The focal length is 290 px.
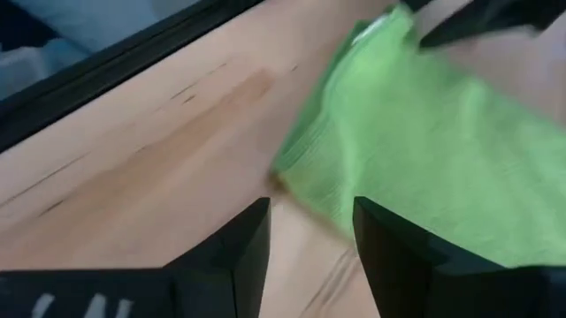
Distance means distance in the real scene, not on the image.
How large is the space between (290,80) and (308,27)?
52 millimetres

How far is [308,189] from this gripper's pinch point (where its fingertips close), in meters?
0.029

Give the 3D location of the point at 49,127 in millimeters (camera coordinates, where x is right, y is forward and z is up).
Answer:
(-101, 121, 14)

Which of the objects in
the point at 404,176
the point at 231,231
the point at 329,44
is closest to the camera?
the point at 231,231

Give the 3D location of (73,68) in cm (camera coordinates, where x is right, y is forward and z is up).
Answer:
(-10.3, 13.8, 4.5)

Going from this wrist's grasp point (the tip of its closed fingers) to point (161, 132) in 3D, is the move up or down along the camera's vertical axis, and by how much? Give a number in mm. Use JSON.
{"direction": "up", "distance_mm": 32}

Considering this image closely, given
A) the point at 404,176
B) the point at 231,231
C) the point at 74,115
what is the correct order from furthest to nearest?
the point at 404,176, the point at 74,115, the point at 231,231

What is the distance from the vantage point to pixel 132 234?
0.111 meters

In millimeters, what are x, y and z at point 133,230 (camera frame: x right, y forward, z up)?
(-59, 111, -28)

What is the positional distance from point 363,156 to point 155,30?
0.135 meters

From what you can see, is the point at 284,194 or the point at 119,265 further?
the point at 284,194

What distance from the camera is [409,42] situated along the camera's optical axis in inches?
7.98

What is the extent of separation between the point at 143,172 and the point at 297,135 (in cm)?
7.5

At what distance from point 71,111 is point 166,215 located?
6.6 centimetres

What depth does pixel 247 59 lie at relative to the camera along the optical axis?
0.545 feet

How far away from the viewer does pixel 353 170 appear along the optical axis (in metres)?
0.148

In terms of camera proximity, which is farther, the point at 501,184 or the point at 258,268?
the point at 501,184

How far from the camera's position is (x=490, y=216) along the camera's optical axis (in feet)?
0.509

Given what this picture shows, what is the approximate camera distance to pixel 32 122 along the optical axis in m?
0.119

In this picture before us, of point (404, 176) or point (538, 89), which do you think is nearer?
point (404, 176)

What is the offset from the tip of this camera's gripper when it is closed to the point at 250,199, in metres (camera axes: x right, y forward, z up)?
(-0.026, 0.020, 0.001)

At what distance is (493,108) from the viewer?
191 mm

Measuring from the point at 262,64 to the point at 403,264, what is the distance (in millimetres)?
135

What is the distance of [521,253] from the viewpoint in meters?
0.149

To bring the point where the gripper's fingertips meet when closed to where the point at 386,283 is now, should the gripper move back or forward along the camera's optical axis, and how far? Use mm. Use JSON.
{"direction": "back", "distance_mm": 30}

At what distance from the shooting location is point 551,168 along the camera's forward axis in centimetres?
17.9
